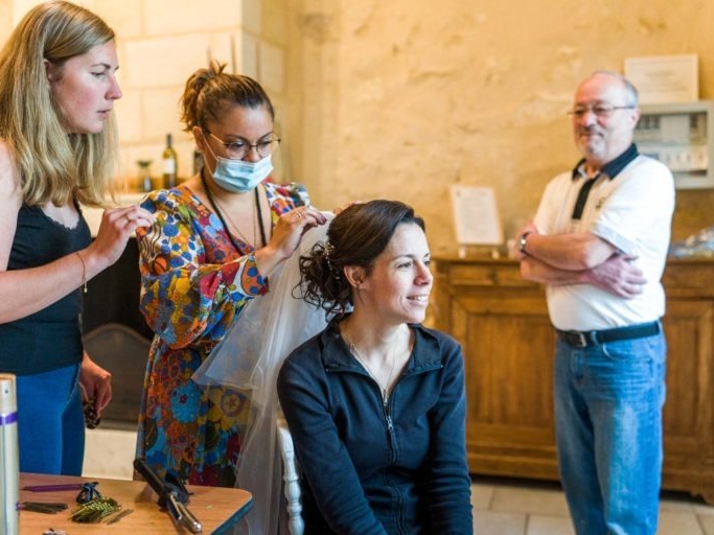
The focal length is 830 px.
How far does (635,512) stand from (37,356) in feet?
5.92

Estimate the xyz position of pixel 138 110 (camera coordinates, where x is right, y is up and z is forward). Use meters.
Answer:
(-1.09, 0.78, 4.12)

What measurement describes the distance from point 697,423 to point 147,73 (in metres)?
2.98

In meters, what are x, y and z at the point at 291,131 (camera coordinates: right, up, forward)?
(-0.35, 0.72, 4.39)

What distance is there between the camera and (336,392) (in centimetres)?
170

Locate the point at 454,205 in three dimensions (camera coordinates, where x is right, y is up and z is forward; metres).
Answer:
(0.47, 0.30, 4.05)

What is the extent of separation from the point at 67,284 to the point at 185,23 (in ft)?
9.23

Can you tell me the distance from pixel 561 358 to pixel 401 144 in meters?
1.90

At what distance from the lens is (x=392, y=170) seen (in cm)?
433

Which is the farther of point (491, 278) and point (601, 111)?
point (491, 278)

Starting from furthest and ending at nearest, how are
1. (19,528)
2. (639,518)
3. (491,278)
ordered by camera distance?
(491,278)
(639,518)
(19,528)

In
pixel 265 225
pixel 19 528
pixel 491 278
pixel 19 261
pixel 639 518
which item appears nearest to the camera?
pixel 19 528

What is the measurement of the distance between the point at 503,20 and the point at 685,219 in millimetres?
1297

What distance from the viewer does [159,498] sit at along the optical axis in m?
1.34

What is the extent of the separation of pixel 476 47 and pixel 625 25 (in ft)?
2.31

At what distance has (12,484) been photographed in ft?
3.71

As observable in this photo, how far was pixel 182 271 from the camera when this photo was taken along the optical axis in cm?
173

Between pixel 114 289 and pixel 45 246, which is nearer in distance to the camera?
pixel 45 246

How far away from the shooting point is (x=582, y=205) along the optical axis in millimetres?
2750

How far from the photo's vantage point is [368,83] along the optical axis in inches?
171

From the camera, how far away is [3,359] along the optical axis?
154cm

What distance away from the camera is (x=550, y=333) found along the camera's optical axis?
142 inches

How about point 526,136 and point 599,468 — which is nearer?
point 599,468
